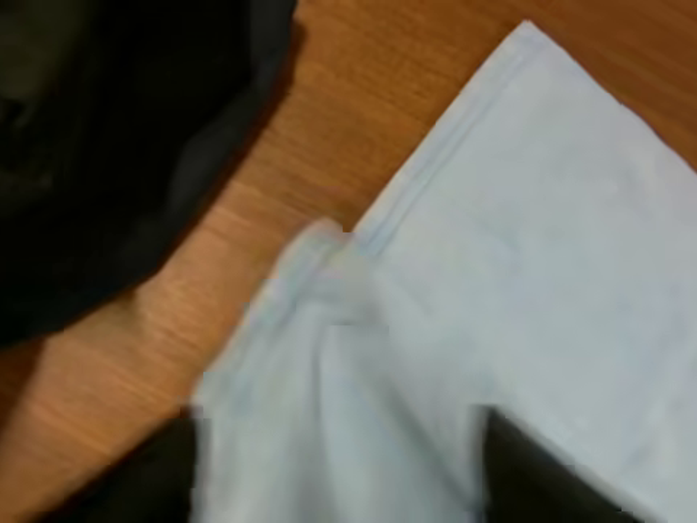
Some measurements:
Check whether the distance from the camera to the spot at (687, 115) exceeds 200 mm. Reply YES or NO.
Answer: YES.
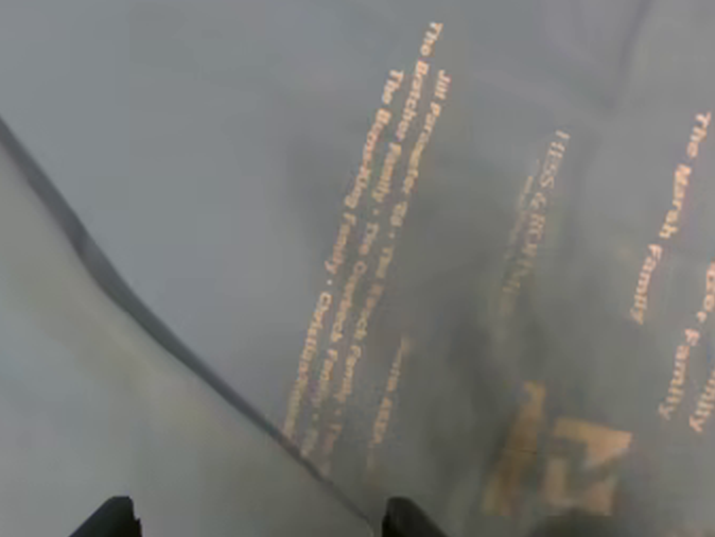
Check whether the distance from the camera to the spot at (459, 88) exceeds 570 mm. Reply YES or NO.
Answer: NO.
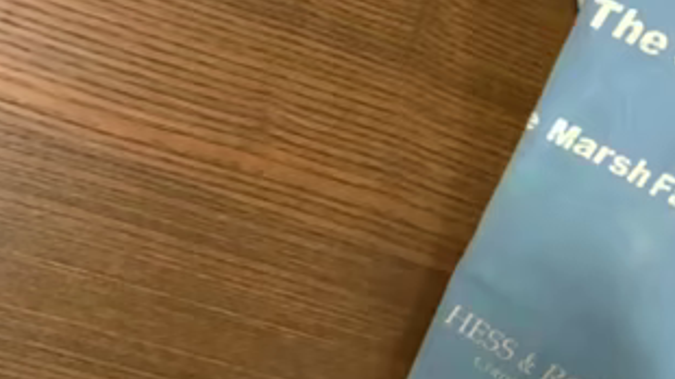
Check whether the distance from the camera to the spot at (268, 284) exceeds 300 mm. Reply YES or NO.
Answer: NO.
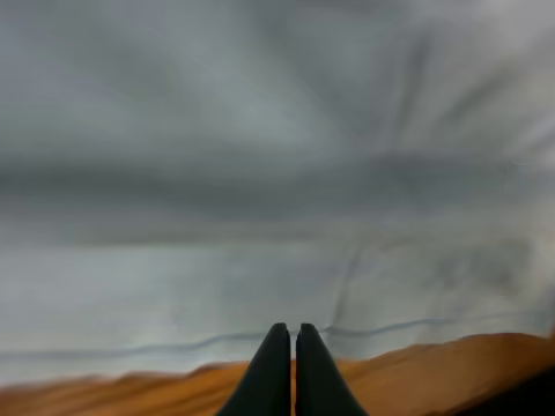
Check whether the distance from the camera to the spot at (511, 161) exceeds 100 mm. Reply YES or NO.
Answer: YES.
